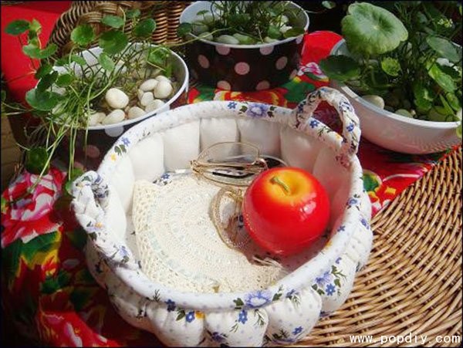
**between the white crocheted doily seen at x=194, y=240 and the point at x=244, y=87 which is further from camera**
the point at x=244, y=87

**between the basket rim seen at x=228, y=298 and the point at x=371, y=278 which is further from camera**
the point at x=371, y=278

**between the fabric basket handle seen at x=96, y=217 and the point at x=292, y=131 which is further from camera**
the point at x=292, y=131

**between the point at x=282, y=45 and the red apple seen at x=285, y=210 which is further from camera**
the point at x=282, y=45

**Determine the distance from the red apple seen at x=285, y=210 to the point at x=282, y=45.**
0.241 m

